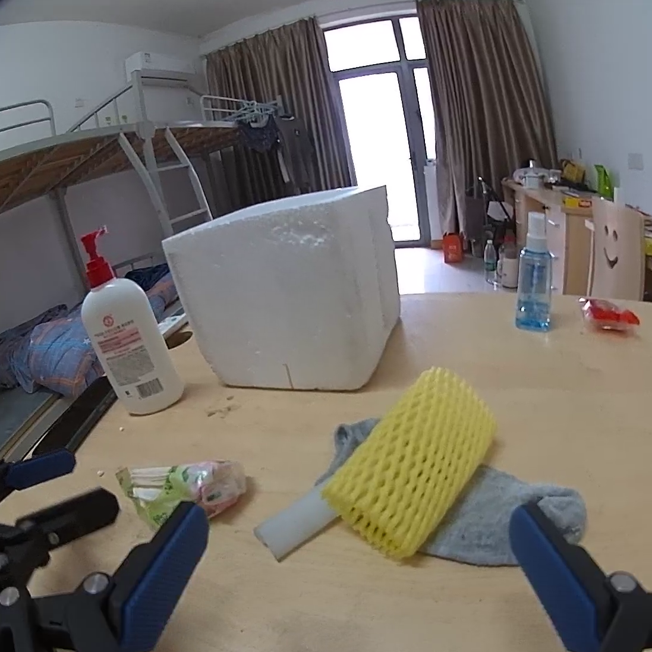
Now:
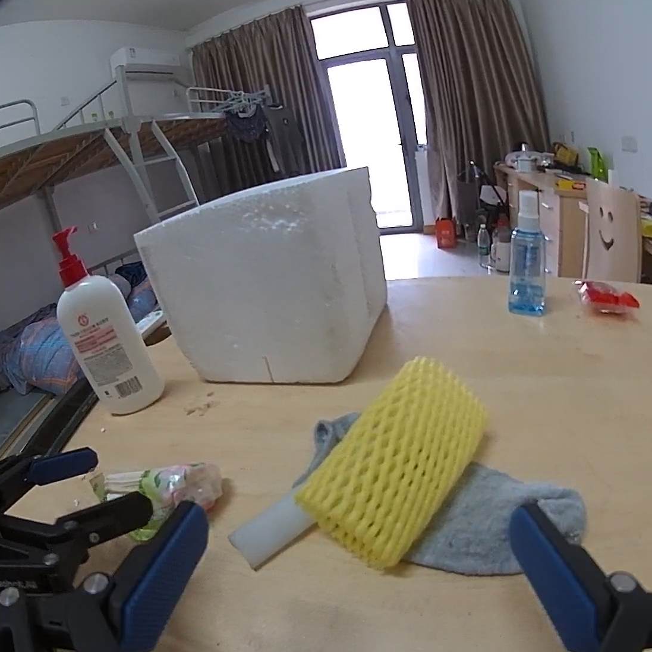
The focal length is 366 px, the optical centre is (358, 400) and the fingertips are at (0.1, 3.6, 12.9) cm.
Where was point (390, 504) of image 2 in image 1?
[409, 498]
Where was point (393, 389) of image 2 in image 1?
[411, 395]
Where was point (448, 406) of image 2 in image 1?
[461, 413]
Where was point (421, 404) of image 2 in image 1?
[437, 410]
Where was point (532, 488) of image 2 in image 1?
[536, 487]
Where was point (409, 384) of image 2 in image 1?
[426, 392]
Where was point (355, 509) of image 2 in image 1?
[379, 501]
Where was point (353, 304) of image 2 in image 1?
[371, 316]
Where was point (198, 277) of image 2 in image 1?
[225, 285]
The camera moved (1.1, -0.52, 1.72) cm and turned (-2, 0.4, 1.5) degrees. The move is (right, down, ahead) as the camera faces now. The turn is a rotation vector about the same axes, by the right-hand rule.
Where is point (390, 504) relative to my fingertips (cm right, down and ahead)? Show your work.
Same point in image 1: (409, 498)
Lens distortion: small
With the camera's turn undone = (409, 498) rotated by (2, -0.4, -1.5) degrees = (408, 483)
Shift in y = 483 - 504 = -21 px
Pixels from centre = 483 - 400 = 83 px
Depth = (focal length · move down - pixels from centre · move ahead) / shift = (366 · (-0.52) - 83 · 1.72) / (-21) = (-190.32 - 142.76) / (-21) = -333.08 / (-21) = 15.9 cm
Right of the camera ≈ 1.4 cm
Down from the camera ≈ 4.7 cm
Offset = (right, down, depth) - fingertips = (1.4, 4.7, 15.9) - (0.1, 3.6, 12.9) = (1.3, 1.1, 3.0) cm
Between the fingers? no
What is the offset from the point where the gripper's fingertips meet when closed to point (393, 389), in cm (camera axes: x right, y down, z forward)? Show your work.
Same point in image 1: (411, 395)
Lens distortion: small
With the camera's turn undone = (411, 395) rotated by (2, -0.4, -1.5) degrees = (408, 381)
Shift in x = 408 - 393 = 15 px
Pixels from centre = 408 - 358 = 50 px
Depth = (focal length · move right - pixels from centre · move ahead) / shift = (366 · 1.1 - 50 · 1.72) / 15 = (402.6 - 86) / 15 = 316.6 / 15 = 21.1 cm
Right of the camera = (x - centre x) · depth / focal length = (393 - 358) · 21.1 / 366 = 2.0 cm
Down from the camera = (y - centre y) · depth / focal length = (389 - 400) · 21.1 / 366 = -0.6 cm
Offset = (right, down, depth) - fingertips = (2.0, -0.6, 21.1) - (0.1, 3.6, 12.9) = (1.9, -4.2, 8.2) cm
Between the fingers? no
